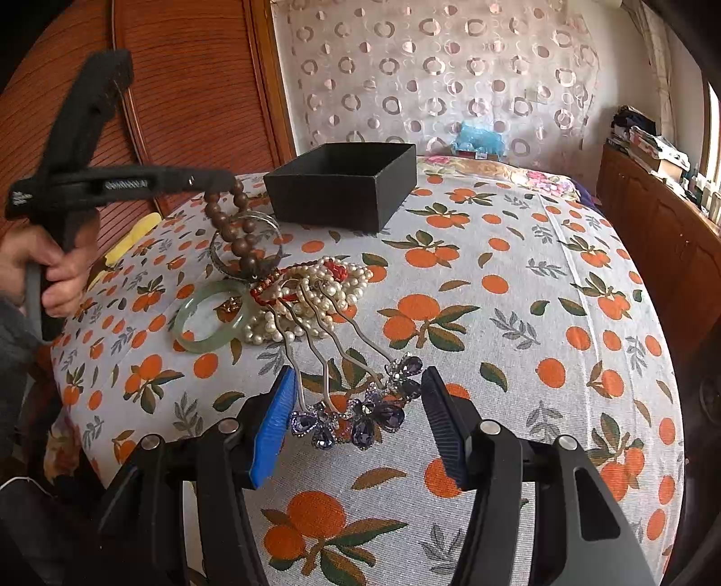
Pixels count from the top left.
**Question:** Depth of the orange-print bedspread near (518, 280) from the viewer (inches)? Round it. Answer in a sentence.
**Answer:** In camera coordinates, the orange-print bedspread near (518, 280) has a depth of 7 in.

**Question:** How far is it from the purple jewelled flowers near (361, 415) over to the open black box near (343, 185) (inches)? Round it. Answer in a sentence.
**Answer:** In the real scene, the purple jewelled flowers near (361, 415) and the open black box near (343, 185) are separated by 7 in, point to point.

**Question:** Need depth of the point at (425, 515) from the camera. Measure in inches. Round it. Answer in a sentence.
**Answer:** Along the camera's viewing axis, the point at (425, 515) is 4 in out.

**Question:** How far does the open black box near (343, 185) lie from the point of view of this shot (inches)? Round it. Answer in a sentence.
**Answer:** Seen from the camera, the open black box near (343, 185) lies at a depth of 9 in.

